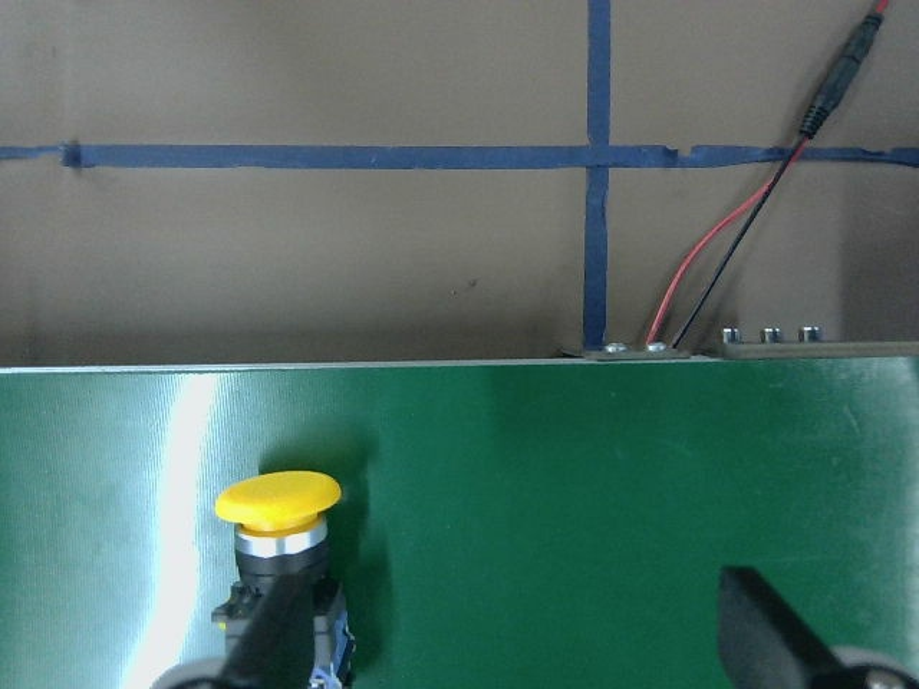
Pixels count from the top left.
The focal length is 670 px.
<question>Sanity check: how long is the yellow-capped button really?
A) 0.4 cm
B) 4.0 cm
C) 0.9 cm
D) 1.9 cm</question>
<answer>B) 4.0 cm</answer>
